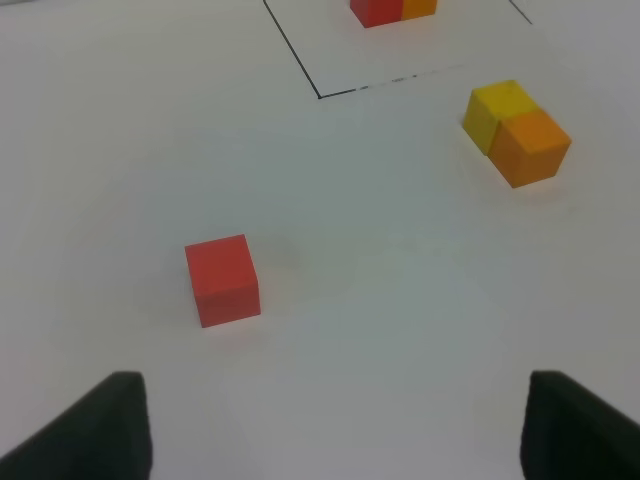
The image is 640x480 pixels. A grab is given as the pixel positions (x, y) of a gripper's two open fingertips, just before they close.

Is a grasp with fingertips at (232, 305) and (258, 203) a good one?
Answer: No

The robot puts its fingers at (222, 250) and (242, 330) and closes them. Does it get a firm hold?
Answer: Yes

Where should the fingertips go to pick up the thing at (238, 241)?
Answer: [[179, 301], [269, 279]]

